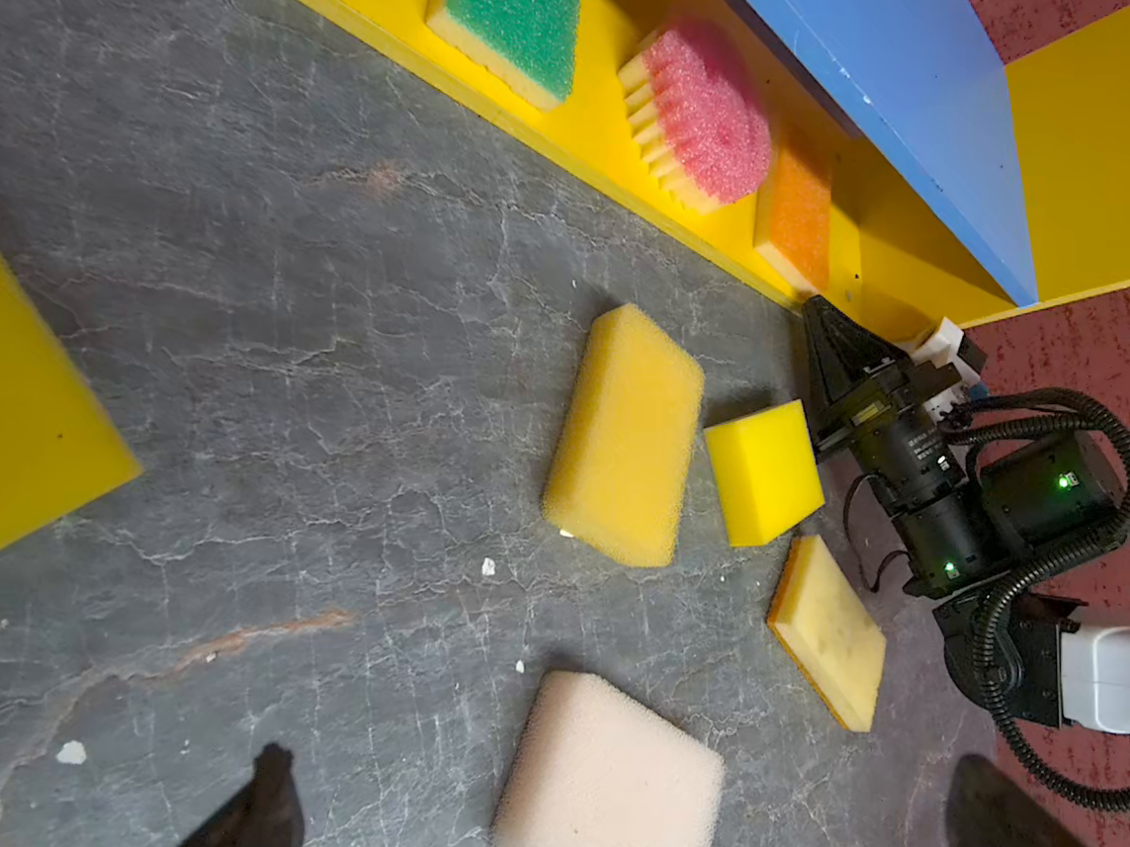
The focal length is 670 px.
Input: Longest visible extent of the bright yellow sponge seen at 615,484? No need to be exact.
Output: 114 millimeters
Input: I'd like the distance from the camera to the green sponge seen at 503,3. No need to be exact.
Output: 306 millimeters
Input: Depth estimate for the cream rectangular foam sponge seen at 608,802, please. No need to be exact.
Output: 283 millimeters
